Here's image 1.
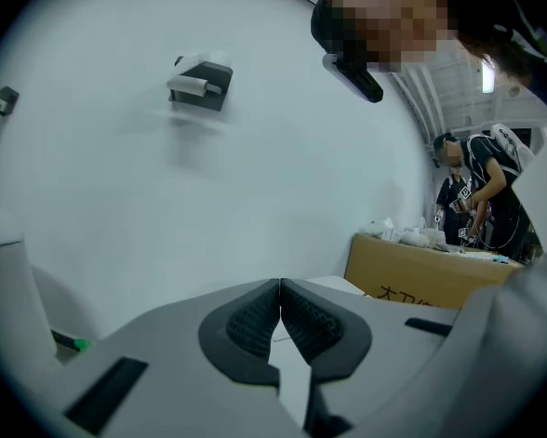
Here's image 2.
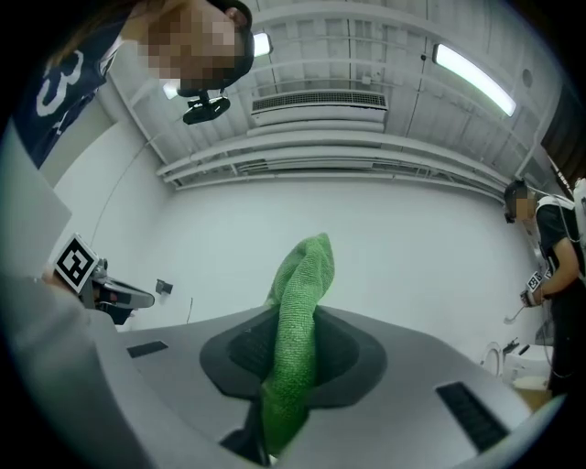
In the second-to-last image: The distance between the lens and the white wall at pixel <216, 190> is 42.5 centimetres.
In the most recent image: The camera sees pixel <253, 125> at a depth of 158.2 centimetres.
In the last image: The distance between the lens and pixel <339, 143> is 142.6 centimetres.
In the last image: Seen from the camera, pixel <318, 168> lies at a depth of 179.6 centimetres.
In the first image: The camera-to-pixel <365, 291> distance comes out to 61.7 centimetres.
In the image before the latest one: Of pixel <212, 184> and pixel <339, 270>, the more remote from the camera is pixel <339, 270>.
